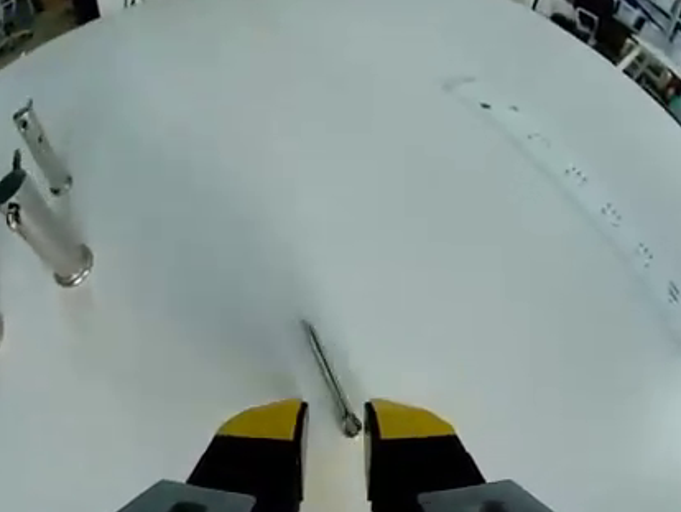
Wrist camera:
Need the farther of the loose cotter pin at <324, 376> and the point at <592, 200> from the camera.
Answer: Looking at the loose cotter pin at <324, 376> and the point at <592, 200>, the one further back is the point at <592, 200>.
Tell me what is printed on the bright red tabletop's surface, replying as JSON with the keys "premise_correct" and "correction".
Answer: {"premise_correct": false, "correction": "The tabletop is white, not red."}
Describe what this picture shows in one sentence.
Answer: A gripper with two yellow-and-black fingers is poised over a thin metal pin on a white table, with shiny metal cylinders standing off to the left and a cluttered room in the background.
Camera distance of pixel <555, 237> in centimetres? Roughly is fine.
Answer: Measured from the camera, pixel <555, 237> is 20 centimetres away.
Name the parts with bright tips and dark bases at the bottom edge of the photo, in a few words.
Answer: gripper fingers
